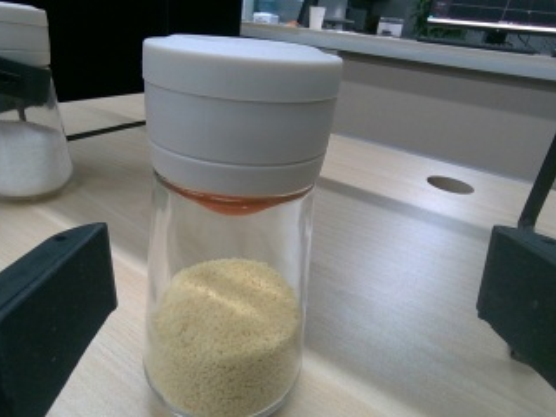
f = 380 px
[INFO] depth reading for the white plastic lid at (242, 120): 10.0 cm.
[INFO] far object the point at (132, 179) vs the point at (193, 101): The point at (132, 179).
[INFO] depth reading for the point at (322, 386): 18.2 cm.
